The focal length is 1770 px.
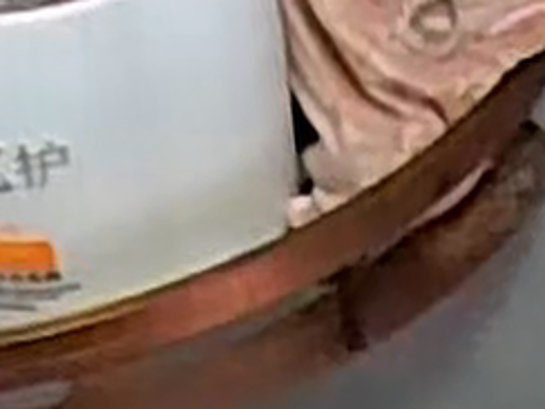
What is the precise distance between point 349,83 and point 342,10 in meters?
0.020

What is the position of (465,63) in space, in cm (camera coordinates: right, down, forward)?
(4.9, -3.6, 45.2)

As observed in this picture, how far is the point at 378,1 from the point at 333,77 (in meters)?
0.025

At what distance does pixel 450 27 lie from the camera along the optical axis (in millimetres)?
451

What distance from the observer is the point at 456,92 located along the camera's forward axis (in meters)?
0.453

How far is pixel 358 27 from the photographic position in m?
0.439

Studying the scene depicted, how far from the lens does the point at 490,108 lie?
1.534 feet

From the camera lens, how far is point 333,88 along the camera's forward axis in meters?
0.456

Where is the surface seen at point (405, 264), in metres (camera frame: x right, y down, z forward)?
(0.036, 0.016, 0.484)

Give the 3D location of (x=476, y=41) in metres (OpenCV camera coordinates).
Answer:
(0.052, -0.042, 0.454)

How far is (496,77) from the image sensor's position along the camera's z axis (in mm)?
459

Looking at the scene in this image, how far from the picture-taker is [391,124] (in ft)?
1.470

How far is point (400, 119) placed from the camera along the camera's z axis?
0.448m

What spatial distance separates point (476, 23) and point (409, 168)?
0.042 metres

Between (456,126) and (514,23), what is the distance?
3.2cm

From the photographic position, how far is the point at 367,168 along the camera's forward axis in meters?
0.460
